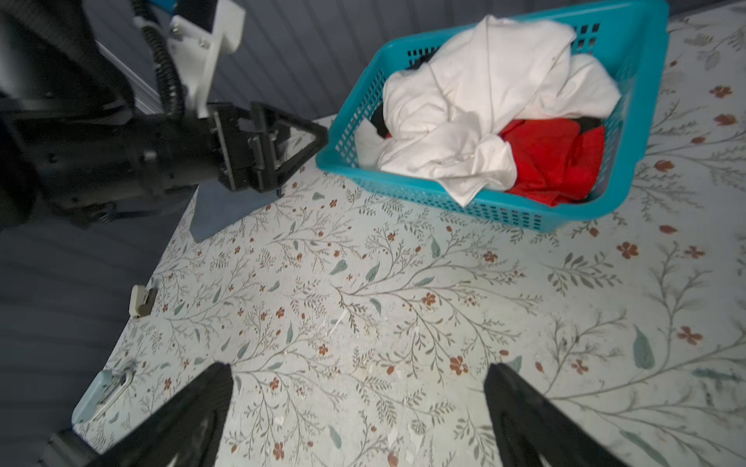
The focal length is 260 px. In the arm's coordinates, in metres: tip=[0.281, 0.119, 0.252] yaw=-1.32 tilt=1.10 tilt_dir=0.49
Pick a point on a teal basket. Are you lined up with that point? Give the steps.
Teal basket: at (620, 30)
Going straight down, the gripper lands at: (455, 398)
Offset right in the image ≈ 0.255 m
Offset up in the image ≈ 0.314 m
Image right, in the arm's axes = (cos(yaw), sin(yaw)) = (cos(-1.32), sin(-1.32)) = (0.248, -0.969)
Image up, in the arm's axes = (-sin(yaw), cos(yaw)) = (0.969, 0.248)
Move = offset right × image right + offset up × image up = 0.255 × (0.248, -0.969) + 0.314 × (0.969, 0.248) = (0.368, -0.169) m
New position = tip + move = (0.281, 0.119) + (0.368, -0.169) = (0.649, -0.050) m
Length of the move = √(0.368² + (-0.169)²) = 0.405 m
Lined up (within 0.02 m)? 0.405 ≥ 0.02, so no
